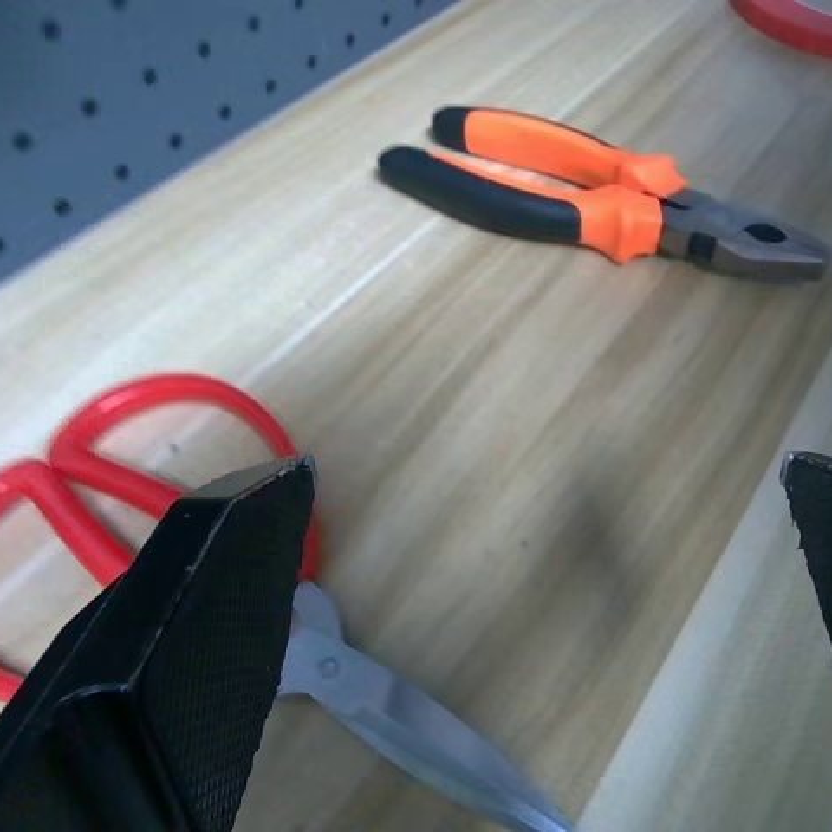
Query: Scanning the photo from the right edge inward, does the red-handled scissors show up later than the handle?
Result: Yes
Query: From the viewpoint of someone standing in front of the camera but facing toward the lens, on which side, left or right, does the red-handled scissors sit relative to the handle?
Result: Right
